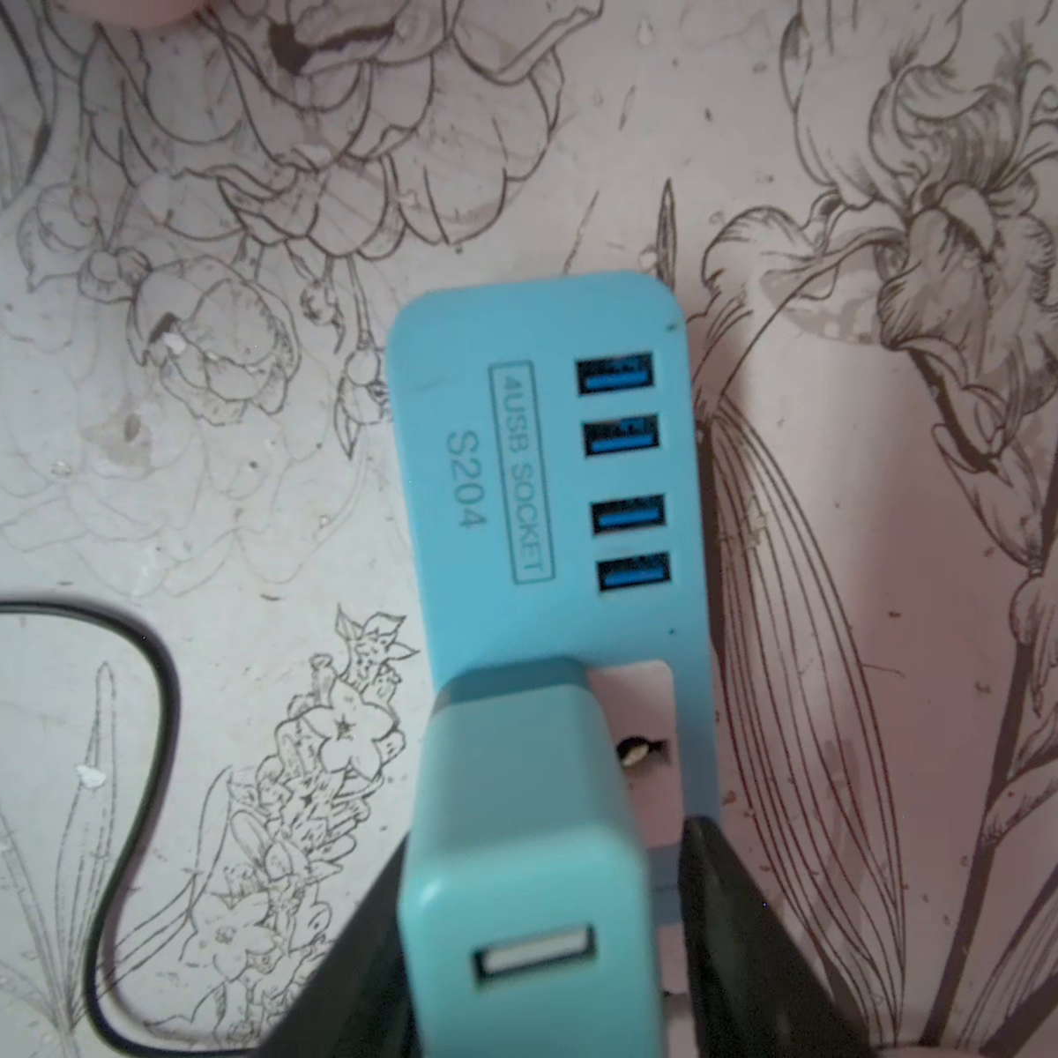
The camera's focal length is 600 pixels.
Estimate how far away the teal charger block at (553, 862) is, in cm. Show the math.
Actual span ≈ 2.6 cm
Opposite edges: (403, 876), (646, 855)
Span in the image = √((646 - 403)² + (876 - 855)²) = 244 px
Distance from the camera = focal length · actual span / span in the image = 600 · 2.6 / 244 = 6.4 cm
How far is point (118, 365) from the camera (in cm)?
11.7
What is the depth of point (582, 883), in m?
0.065
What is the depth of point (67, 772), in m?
0.128
